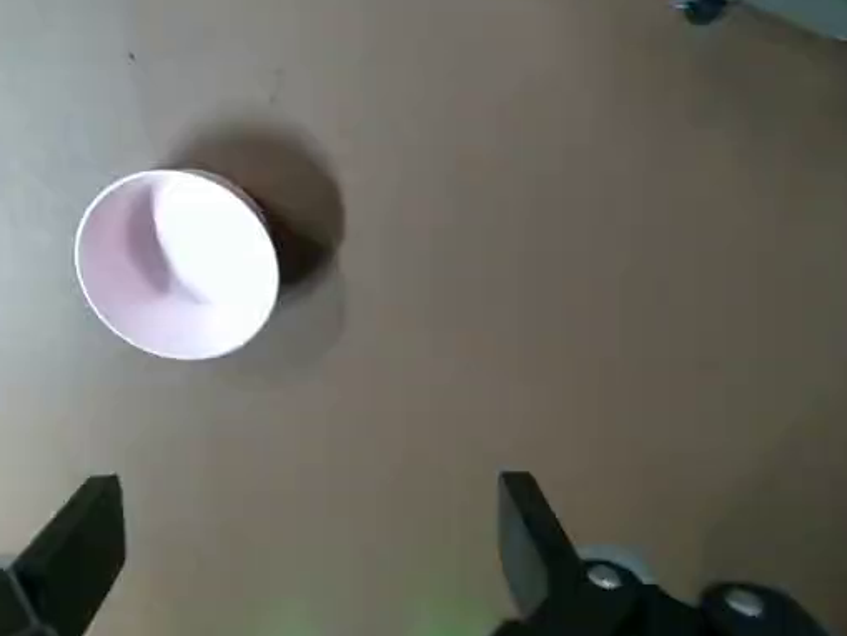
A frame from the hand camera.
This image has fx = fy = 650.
Relative to my fingers, the pink bowl seen at (177, 267) is on my left.
The fingertips would draw level with the pink bowl seen at (177, 267) after a forward move of 10.6 inches.
